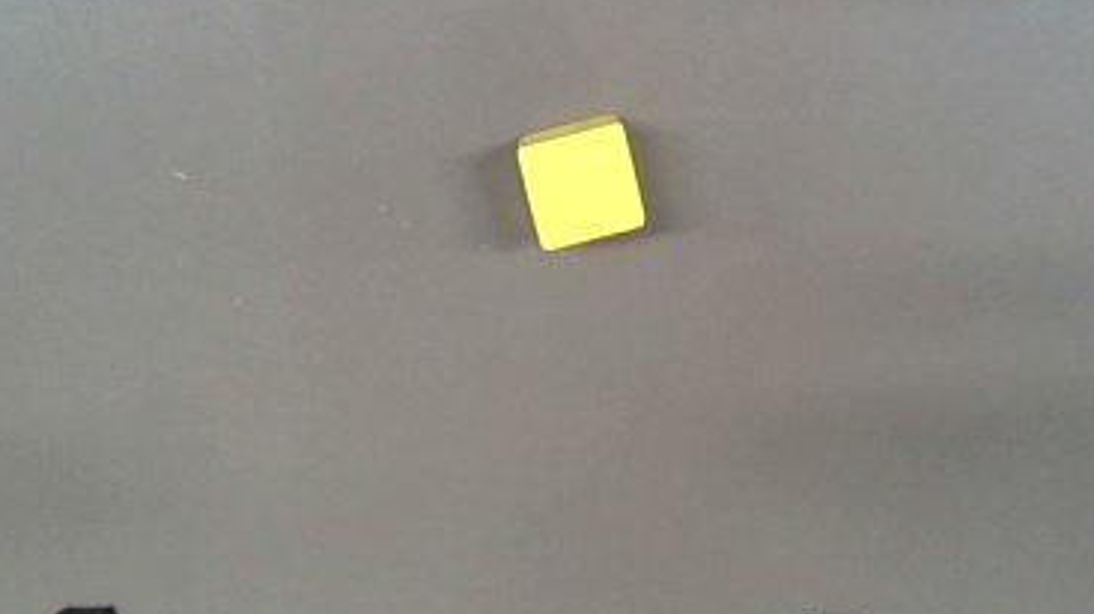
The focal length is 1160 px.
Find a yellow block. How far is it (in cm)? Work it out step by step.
Position in the image: (576, 168)
Opposite edges: (567, 125), (596, 241)
Size in pixels = sqrt((596 - 567)^2 + (241 - 125)^2) = 120 px
Actual size ≈ 5.4 cm
Depth = focal length * actual size / size in pixels = 1160 * 5.4 / 120 = 52.2 cm
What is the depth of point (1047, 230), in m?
0.581
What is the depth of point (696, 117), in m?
0.569
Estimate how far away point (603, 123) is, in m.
0.528
